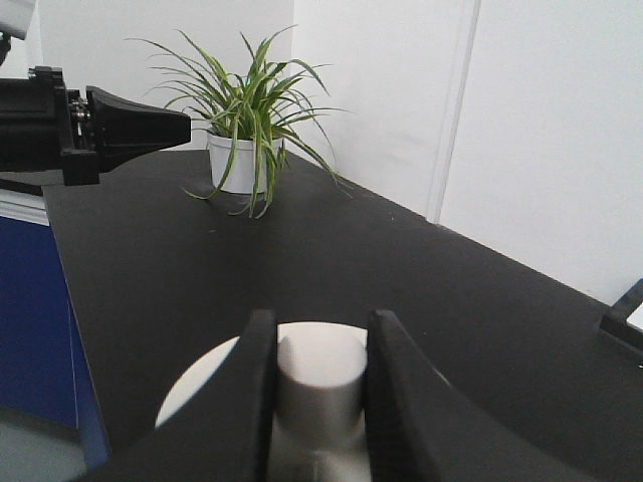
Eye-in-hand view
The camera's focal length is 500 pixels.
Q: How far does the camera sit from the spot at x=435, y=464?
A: The camera is 0.067 metres from the spot at x=435, y=464.
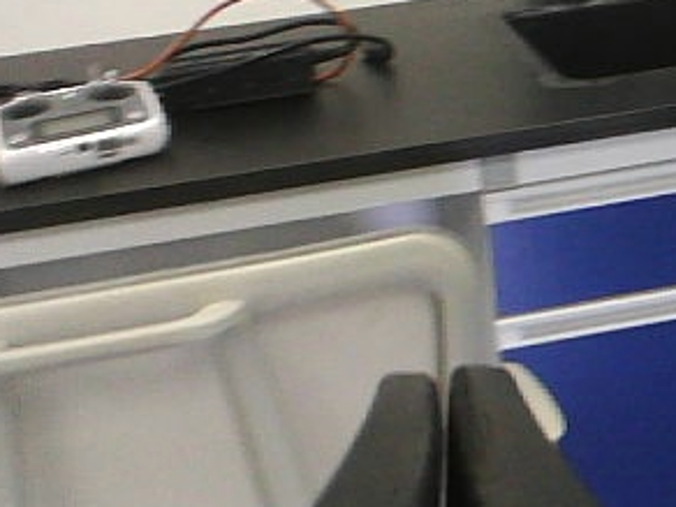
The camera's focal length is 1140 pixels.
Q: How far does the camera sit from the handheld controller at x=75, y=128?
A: The camera is 1.158 metres from the handheld controller at x=75, y=128.
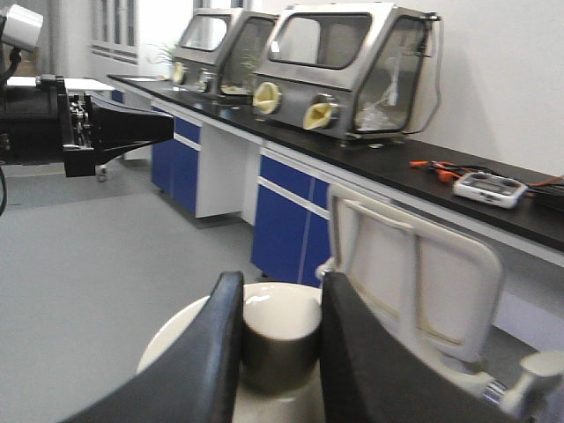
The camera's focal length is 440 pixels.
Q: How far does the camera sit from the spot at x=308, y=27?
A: The camera is 2.354 metres from the spot at x=308, y=27.
